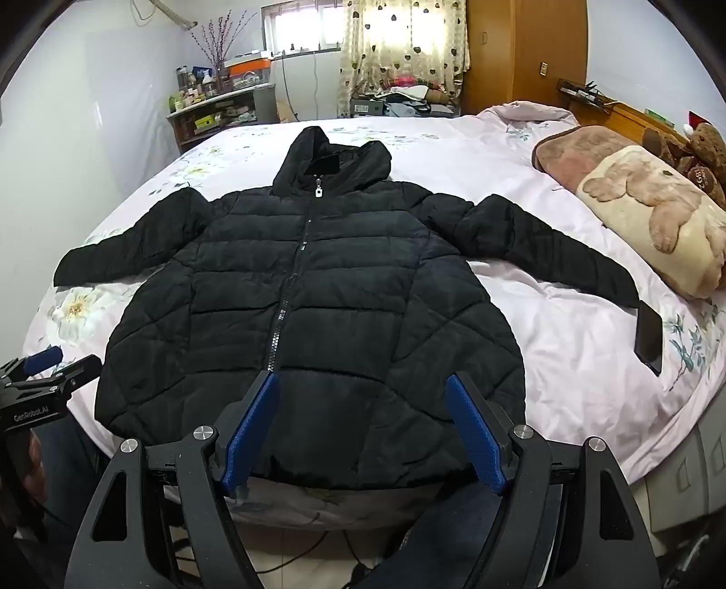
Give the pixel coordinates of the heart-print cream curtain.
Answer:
(403,41)

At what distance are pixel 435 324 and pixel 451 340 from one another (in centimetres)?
2.9

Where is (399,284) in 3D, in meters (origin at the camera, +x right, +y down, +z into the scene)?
(0.047, -0.024, 0.334)

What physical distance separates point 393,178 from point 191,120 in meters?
1.875

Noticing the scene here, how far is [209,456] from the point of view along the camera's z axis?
0.225ft

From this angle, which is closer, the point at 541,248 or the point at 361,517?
the point at 361,517

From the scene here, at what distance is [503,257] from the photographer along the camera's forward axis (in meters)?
0.381

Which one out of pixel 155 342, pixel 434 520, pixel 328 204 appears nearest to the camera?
pixel 434 520

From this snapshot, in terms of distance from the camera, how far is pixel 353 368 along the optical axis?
0.870 feet

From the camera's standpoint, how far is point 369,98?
62.24 inches

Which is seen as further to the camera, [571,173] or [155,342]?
[571,173]

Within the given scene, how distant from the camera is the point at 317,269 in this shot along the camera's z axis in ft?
1.198

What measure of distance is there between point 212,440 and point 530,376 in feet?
1.035

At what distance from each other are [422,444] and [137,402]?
30.8 centimetres

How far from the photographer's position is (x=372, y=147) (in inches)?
21.87

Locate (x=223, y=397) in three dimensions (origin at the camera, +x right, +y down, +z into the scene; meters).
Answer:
(-0.141, 0.096, 0.250)

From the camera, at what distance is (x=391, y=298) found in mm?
319

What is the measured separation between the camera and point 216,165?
746 mm
